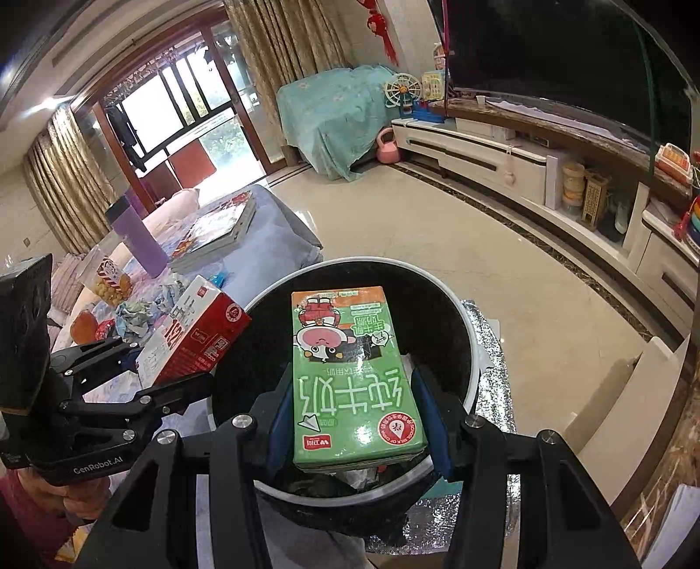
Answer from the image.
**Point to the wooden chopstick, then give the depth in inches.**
Wooden chopstick not visible

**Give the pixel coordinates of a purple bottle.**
<136, 232>

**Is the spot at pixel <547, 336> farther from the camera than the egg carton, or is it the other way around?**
Egg carton not visible

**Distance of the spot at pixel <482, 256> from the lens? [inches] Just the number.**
33

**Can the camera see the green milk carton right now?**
Yes

